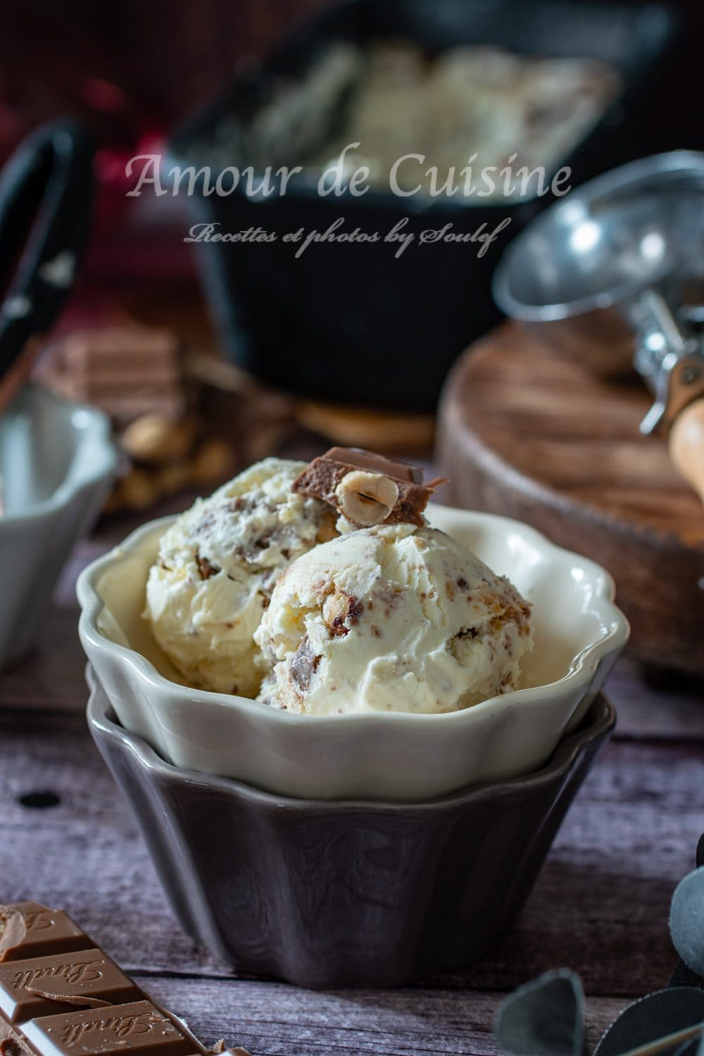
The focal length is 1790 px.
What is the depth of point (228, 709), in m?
0.303
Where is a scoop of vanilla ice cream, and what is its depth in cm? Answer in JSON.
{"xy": [391, 625], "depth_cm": 31.4}
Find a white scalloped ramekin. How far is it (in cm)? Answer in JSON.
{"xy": [365, 738], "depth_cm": 30.0}
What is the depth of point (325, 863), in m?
0.314
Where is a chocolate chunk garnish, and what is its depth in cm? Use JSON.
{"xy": [367, 462], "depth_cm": 33.9}
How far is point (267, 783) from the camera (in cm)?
31.1
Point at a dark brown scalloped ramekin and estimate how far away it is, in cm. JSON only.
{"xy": [346, 863], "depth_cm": 31.4}
